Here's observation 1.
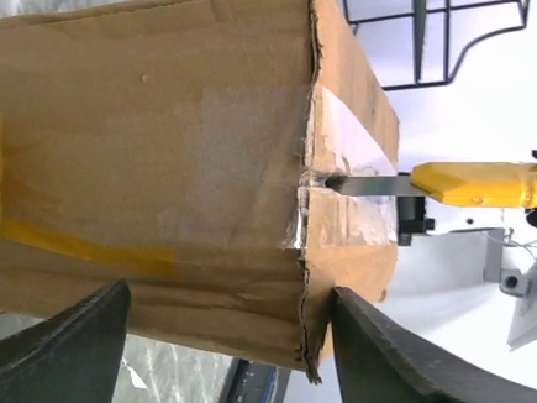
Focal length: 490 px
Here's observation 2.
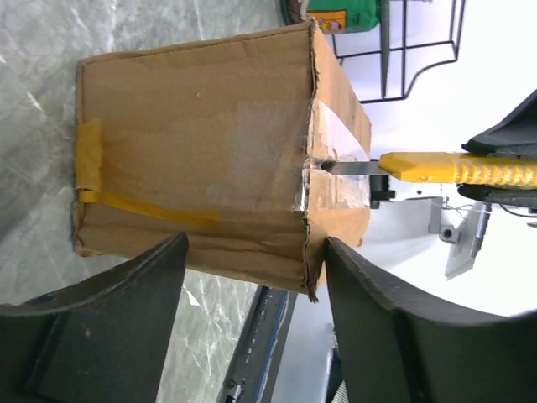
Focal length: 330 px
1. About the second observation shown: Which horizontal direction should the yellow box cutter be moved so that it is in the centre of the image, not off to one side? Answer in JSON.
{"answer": "left"}
